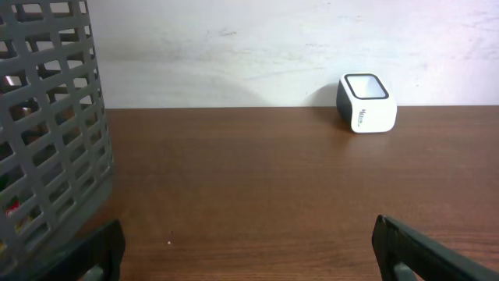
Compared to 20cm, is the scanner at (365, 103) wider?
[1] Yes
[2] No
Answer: 2
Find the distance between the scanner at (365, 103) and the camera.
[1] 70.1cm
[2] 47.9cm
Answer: 2
